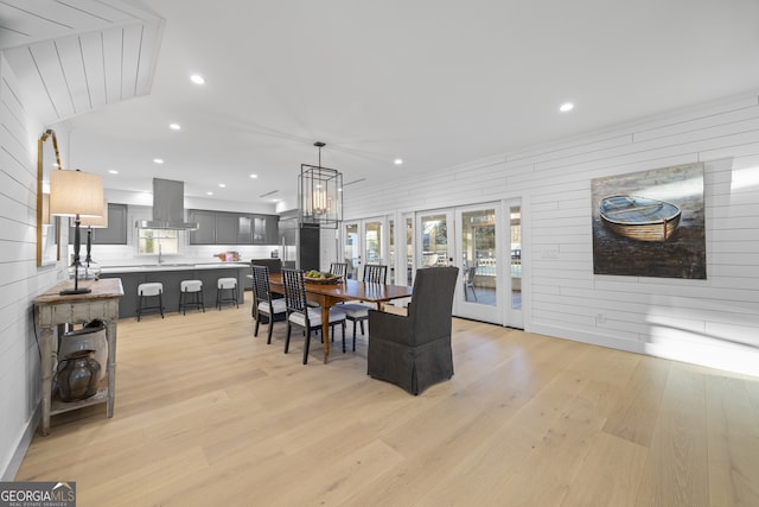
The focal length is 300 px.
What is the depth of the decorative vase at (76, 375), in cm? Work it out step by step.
Edges: (78, 350), (78, 401)
Physical size ≈ 36.0 cm
Size in the image = 401 - 350 = 51 px
Depth = focal length × physical size / size in the image = 300 × 36.0 / 51 = 211.8 cm
